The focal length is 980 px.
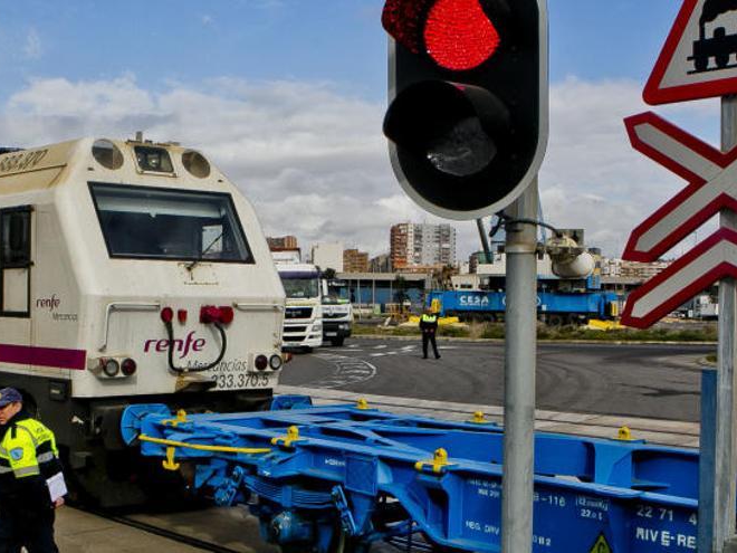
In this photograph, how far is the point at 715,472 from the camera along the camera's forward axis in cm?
360

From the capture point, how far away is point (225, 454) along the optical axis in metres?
7.11

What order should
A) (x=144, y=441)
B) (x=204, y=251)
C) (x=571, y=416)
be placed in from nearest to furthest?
(x=144, y=441)
(x=204, y=251)
(x=571, y=416)

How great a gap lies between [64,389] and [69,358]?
0.91ft

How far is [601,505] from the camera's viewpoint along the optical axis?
516 cm

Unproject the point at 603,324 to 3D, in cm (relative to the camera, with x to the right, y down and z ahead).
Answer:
(1156, 236, 4881)

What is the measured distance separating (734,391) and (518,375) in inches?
39.9

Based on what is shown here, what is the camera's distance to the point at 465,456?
738 centimetres

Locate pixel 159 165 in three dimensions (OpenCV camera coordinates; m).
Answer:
(-2.05, -1.08, 9.56)

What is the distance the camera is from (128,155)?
30.9 ft

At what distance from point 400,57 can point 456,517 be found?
10.7 feet

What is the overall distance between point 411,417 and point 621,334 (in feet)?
117

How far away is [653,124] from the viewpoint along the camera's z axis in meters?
3.74

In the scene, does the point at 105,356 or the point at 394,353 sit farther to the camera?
the point at 394,353

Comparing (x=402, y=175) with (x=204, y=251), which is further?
(x=204, y=251)

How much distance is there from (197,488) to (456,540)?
2523 millimetres

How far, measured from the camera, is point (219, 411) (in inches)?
372

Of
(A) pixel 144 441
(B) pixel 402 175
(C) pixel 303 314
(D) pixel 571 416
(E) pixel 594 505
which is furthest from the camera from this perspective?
(C) pixel 303 314

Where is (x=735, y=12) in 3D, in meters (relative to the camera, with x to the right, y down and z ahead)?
(1.32, -0.95, 3.59)

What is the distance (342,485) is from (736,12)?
3851 millimetres

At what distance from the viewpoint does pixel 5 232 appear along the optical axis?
9.53 m

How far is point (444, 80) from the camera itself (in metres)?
2.98

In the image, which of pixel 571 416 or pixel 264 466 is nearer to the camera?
pixel 264 466
